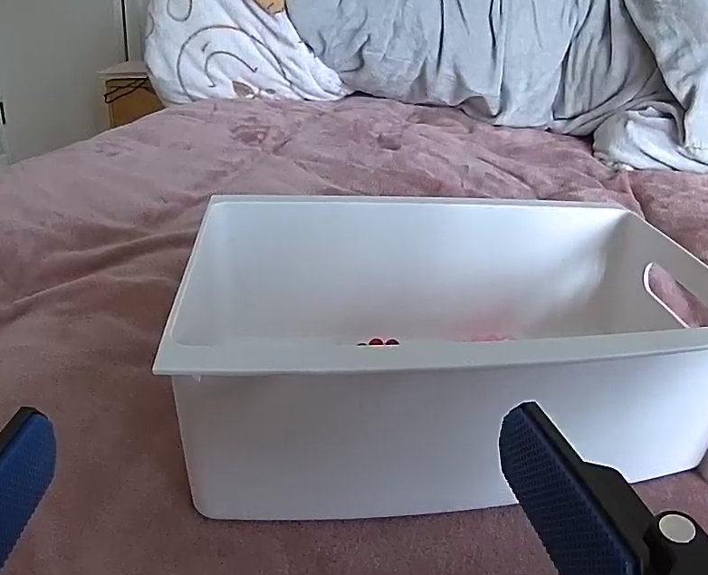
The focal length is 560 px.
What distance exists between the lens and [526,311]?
38.6cm

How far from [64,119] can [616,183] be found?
2.050m

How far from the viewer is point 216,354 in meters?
0.184

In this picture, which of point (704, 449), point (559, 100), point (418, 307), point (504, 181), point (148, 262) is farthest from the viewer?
point (559, 100)

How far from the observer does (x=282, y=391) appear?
192mm

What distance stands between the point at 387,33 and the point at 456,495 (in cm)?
75.7

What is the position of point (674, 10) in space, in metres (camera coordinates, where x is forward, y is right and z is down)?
(0.641, 0.484, -0.386)

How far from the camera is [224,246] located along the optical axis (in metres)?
0.330

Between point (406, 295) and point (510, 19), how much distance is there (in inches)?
25.20

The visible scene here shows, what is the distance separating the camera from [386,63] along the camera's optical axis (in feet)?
2.794

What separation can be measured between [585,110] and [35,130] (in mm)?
2147

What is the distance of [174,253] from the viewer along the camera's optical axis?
1.406 ft

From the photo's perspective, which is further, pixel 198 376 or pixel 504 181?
pixel 504 181

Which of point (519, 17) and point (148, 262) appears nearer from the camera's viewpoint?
point (148, 262)

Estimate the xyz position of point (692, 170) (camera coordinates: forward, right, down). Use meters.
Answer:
(0.699, 0.505, -0.160)

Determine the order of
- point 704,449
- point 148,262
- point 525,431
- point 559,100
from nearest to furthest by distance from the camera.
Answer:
point 525,431, point 704,449, point 148,262, point 559,100

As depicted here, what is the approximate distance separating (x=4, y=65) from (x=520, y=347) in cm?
250.3

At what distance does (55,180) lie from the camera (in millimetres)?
479

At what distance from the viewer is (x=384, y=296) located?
14.38 inches

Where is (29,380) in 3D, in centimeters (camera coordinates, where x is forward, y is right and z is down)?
(27.7, -18.3, 5.6)

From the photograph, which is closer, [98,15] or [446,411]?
[446,411]

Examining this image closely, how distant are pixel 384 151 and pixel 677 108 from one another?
0.441 m

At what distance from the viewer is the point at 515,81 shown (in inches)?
33.04
